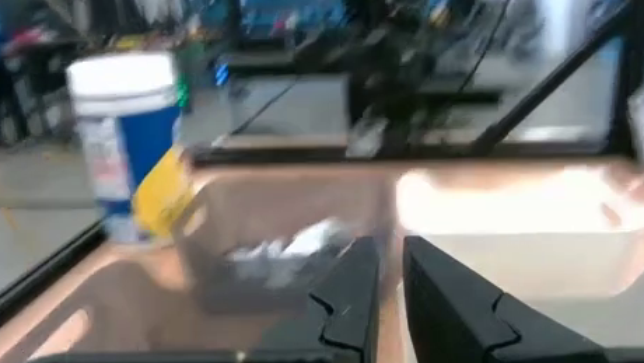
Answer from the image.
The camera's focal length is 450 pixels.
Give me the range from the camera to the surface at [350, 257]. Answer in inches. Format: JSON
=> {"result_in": 3.7}
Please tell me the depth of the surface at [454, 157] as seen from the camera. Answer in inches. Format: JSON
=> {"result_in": 30.2}
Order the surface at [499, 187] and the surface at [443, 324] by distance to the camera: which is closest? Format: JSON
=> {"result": "surface at [443, 324]"}
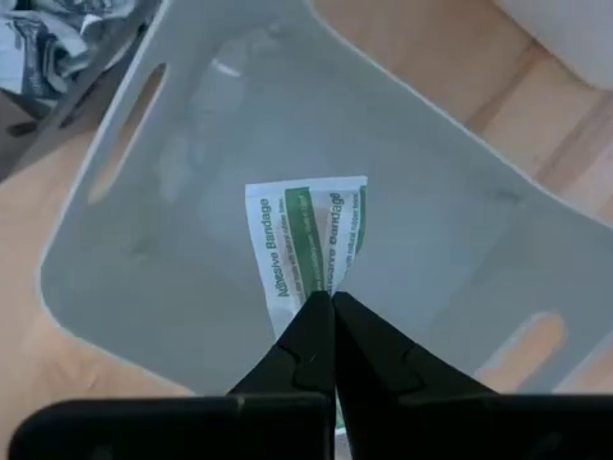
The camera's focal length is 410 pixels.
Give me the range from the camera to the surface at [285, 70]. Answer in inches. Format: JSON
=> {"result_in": 7.4}
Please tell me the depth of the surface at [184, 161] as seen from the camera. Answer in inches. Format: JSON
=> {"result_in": 7.9}
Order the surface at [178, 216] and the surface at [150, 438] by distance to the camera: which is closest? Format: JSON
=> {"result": "surface at [150, 438]"}
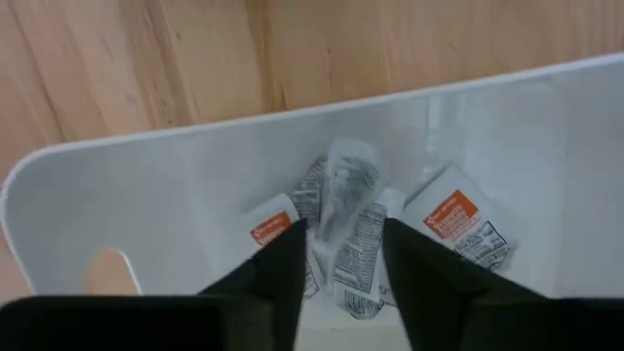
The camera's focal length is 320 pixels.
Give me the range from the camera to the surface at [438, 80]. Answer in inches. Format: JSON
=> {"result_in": 5.2}
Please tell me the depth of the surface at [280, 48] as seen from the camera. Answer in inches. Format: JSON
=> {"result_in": 5.3}
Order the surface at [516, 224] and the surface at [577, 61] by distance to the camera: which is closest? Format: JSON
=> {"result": "surface at [577, 61]"}
